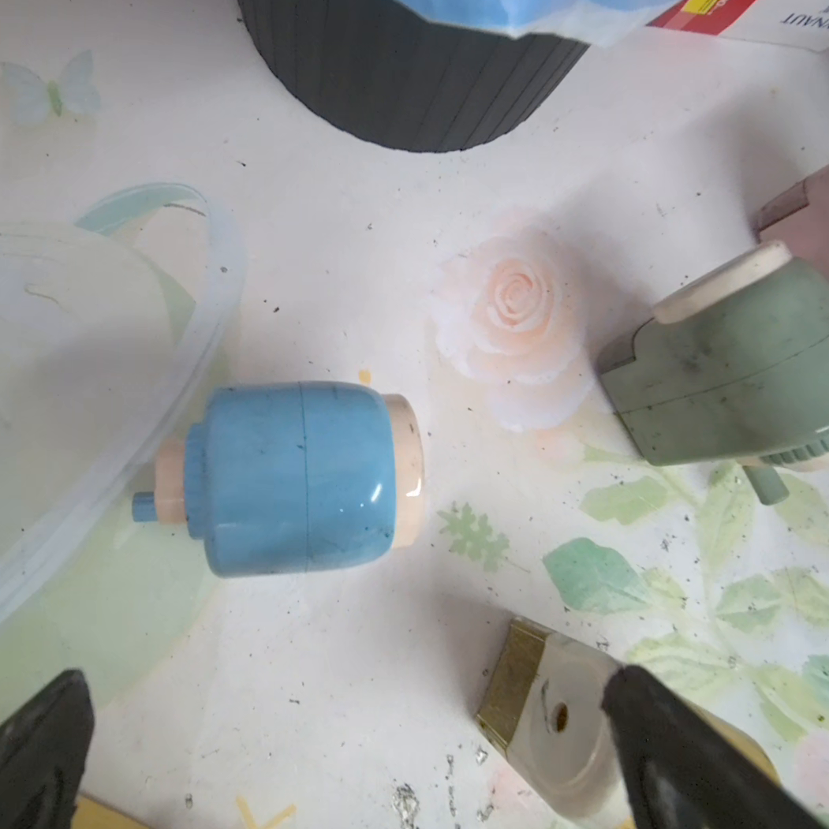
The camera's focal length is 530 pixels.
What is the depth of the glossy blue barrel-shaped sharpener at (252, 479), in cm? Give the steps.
Real size ≈ 8.0 cm
Edge pixels: (155, 485), (422, 471)
Size in the image = √((422 - 155)² + (485 - 471)²) = 267 px
Distance = focal length × real size / size in the image = 530 × 8.0 / 267 = 15.9 cm
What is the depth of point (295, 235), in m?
0.25
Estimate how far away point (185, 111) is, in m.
0.26
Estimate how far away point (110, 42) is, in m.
0.26
